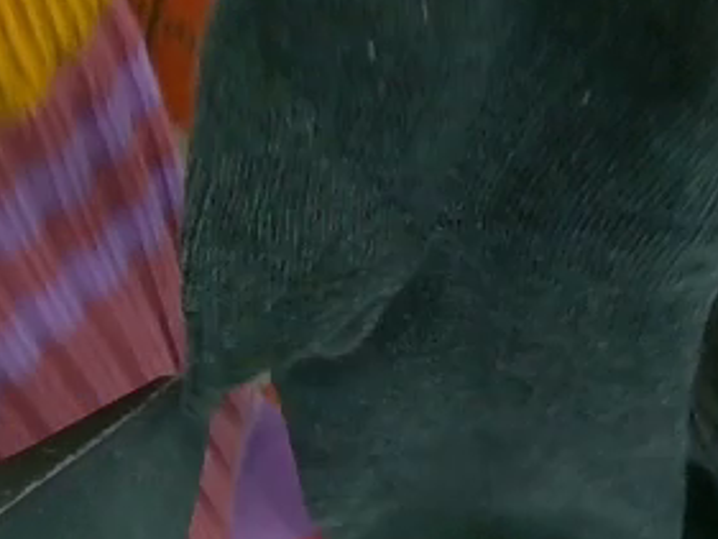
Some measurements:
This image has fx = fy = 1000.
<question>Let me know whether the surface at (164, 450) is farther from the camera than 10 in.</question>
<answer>No.</answer>
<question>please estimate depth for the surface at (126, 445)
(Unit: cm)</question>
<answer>I'd say 12.6 cm.</answer>
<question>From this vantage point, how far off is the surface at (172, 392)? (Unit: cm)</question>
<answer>I'd estimate 14.3 cm.</answer>
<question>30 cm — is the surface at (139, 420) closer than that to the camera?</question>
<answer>Yes.</answer>
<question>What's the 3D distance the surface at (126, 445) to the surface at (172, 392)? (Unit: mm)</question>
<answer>Estimated: 18 mm.</answer>
